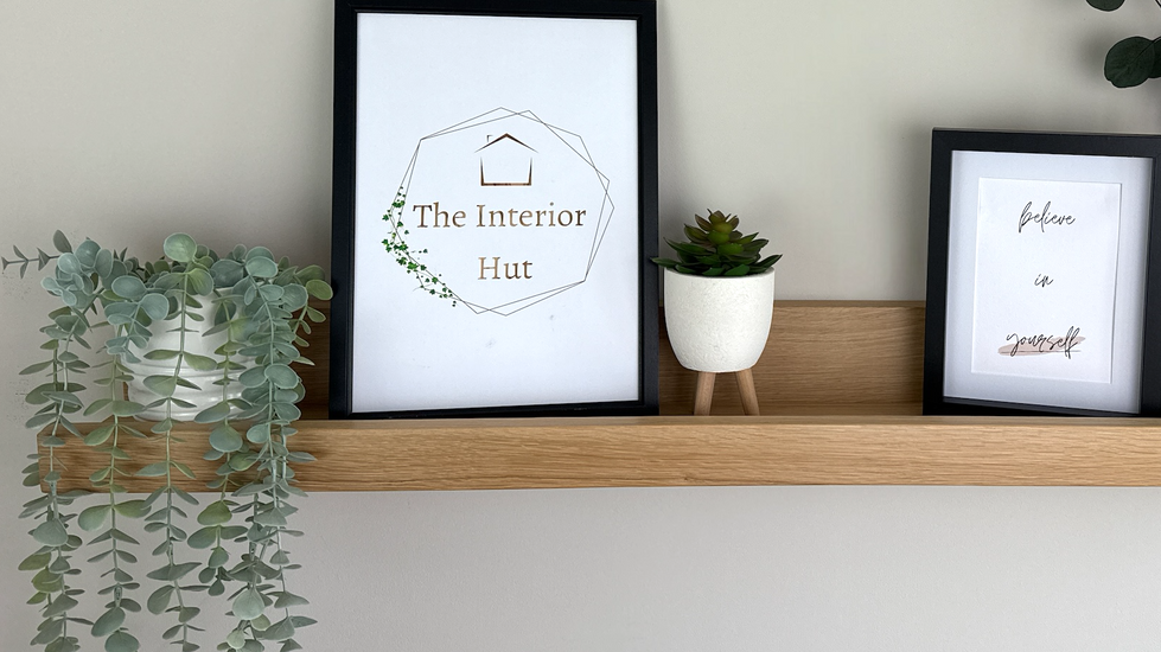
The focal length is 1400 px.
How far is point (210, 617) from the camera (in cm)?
111.5
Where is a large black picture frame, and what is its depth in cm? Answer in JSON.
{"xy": [618, 187], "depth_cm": 107.0}
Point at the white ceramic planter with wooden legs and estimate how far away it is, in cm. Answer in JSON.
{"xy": [719, 330], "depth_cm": 103.4}
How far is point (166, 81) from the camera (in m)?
1.073
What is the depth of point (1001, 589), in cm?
116.6
